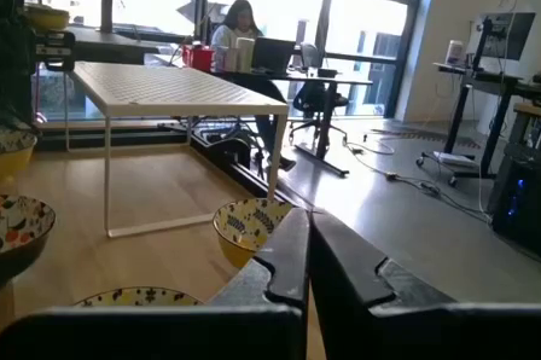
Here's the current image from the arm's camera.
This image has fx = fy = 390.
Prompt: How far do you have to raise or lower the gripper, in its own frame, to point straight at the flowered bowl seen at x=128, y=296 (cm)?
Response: 14.0 centimetres down

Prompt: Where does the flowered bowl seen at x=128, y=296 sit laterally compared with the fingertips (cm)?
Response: 11.7 centimetres left

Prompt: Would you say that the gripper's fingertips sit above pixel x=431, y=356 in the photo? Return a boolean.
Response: True

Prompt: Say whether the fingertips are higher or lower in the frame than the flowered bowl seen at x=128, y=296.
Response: Higher

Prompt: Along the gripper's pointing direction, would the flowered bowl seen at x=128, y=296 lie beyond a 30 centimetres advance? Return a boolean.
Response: False

